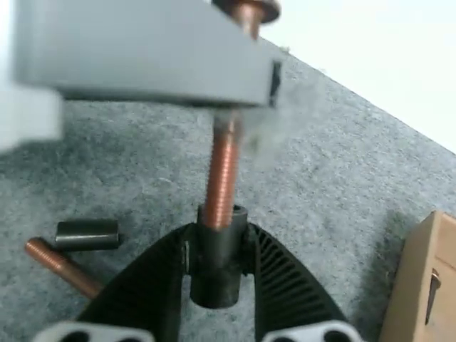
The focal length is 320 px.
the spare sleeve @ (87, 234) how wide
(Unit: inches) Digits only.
0.7
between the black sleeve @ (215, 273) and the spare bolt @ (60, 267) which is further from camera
spare bolt
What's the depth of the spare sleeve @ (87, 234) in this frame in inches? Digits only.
7.4
